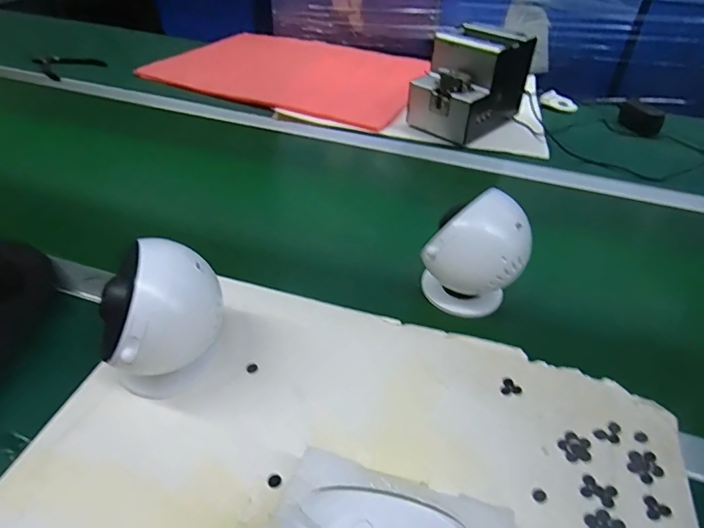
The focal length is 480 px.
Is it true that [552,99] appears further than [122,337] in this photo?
Yes

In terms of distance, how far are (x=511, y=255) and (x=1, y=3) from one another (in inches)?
78.92

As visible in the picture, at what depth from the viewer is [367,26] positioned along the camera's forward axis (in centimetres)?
115.3

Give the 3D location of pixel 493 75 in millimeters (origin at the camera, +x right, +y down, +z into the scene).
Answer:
(227, -302, 770)

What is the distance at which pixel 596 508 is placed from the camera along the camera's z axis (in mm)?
356

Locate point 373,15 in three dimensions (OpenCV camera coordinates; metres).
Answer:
(0.050, -0.584, 1.131)

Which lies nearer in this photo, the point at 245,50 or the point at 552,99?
the point at 552,99

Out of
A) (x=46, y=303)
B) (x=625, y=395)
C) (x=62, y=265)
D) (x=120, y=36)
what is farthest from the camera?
(x=120, y=36)

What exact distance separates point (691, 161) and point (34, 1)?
83.92 inches

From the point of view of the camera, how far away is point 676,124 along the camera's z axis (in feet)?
3.066

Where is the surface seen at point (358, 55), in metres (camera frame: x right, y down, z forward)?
(0.015, -0.474, 1.091)

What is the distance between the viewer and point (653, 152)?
0.823 m

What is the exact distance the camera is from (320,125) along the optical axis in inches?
33.58

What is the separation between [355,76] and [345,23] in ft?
0.809

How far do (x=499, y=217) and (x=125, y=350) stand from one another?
0.334 meters

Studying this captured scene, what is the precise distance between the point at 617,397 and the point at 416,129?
0.576 meters

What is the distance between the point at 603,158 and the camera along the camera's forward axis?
802 mm

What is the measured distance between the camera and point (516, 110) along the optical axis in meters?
0.905

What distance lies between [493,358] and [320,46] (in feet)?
3.148

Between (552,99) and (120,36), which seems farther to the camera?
(120,36)

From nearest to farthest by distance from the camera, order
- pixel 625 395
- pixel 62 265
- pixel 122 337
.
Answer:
pixel 122 337
pixel 625 395
pixel 62 265

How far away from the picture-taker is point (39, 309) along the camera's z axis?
0.467 metres

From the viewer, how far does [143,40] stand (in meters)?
1.088
